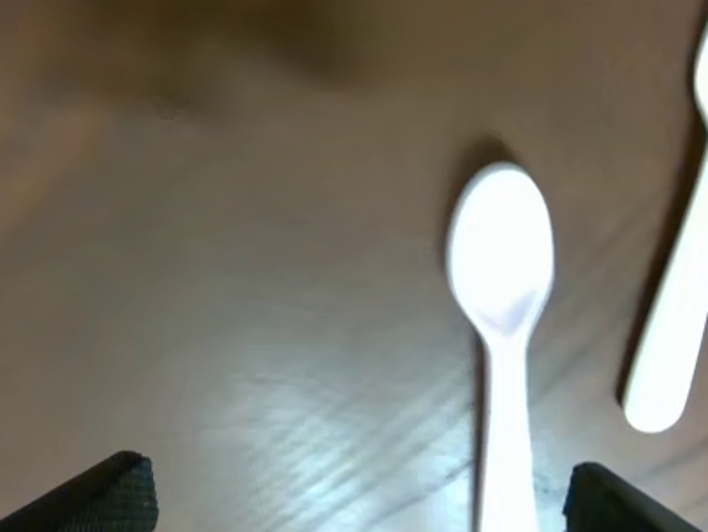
Operator: In the camera's view, would moving the gripper a little to the left bring it sideways nearer to the spoon @ (499,240)?
A) no
B) yes
Robot: A
Operator: Panning which way, left or right, would be sensible if you want the spoon @ (499,240) centred in the shot?
A) left
B) right
Robot: B
